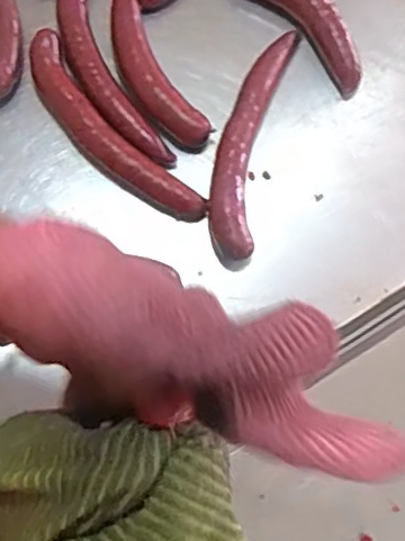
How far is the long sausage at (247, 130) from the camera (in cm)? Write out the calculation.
Endpoints: (282, 35), (231, 262)
Actual size ≈ 26.3 cm
Size in the image = sqrt((282 - 231)^2 + (262 - 35)^2) = 233 px
Focal length ≈ 660 px
Distance from the camera = focal length * actual size / size in the image = 660 * 26.3 / 233 = 74.5 cm
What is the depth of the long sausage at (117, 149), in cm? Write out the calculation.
Endpoints: (32, 39), (193, 221)
Actual size ≈ 27.7 cm
Size in the image = sqrt((193 - 32)^2 + (221 - 39)^2) = 243 px
Distance from the camera = focal length * actual size / size in the image = 660 * 27.7 / 243 = 75.2 cm
